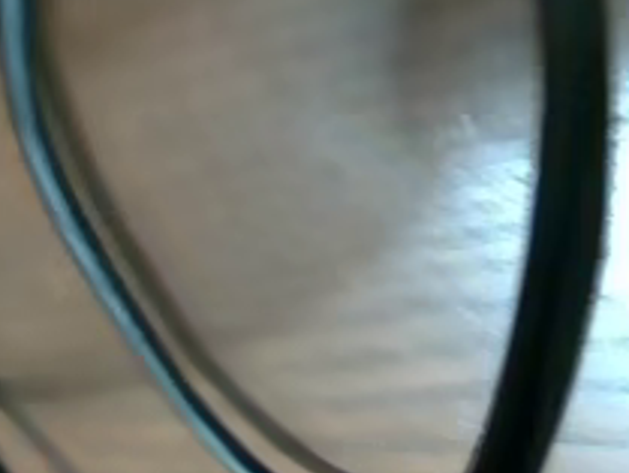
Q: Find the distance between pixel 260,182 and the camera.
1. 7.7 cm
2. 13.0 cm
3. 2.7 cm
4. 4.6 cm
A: 2
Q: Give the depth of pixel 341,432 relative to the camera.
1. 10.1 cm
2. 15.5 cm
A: 2
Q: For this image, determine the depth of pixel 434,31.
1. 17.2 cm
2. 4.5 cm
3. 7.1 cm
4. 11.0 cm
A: 4
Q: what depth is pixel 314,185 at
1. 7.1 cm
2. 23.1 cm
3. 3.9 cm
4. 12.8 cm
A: 4
